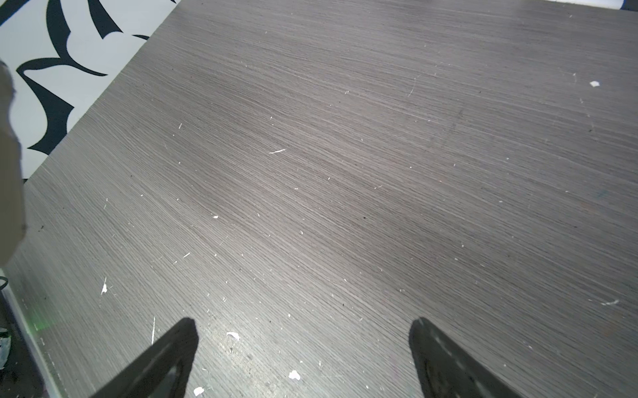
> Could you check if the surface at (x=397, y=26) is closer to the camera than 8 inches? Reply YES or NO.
NO
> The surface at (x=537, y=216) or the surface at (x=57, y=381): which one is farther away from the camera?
the surface at (x=57, y=381)
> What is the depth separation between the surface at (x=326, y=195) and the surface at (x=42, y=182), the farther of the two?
5.7 inches
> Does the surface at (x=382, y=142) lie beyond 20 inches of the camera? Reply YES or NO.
NO
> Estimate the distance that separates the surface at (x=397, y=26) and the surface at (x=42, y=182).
26.1 inches
